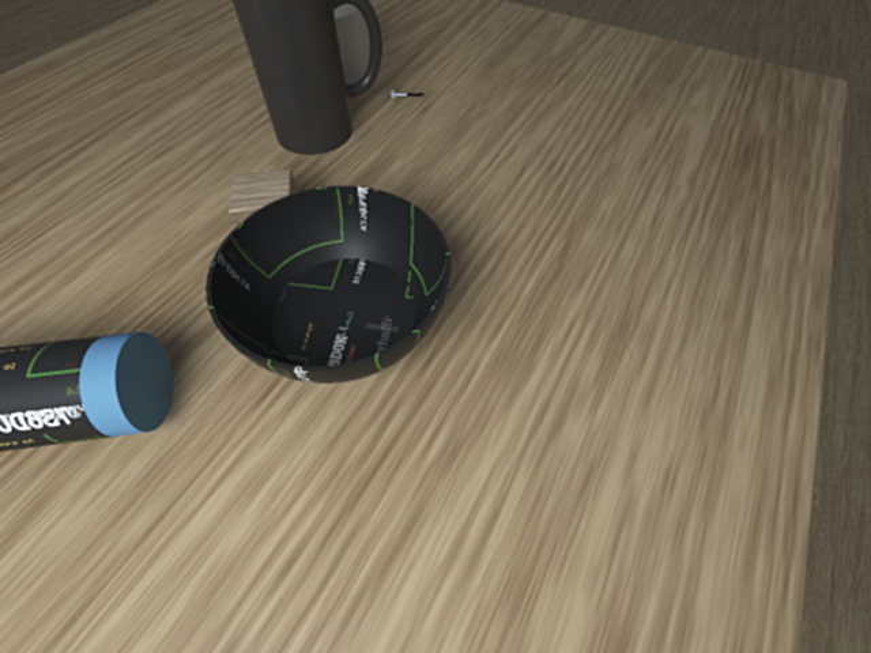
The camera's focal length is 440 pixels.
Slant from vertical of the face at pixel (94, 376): 71 degrees
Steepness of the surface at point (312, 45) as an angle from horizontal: 90 degrees
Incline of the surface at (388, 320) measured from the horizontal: 0 degrees
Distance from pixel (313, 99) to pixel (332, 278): 15cm
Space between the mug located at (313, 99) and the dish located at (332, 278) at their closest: 11cm
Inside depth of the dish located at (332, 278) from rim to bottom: 4cm
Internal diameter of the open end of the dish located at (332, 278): 12cm
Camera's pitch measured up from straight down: 34 degrees
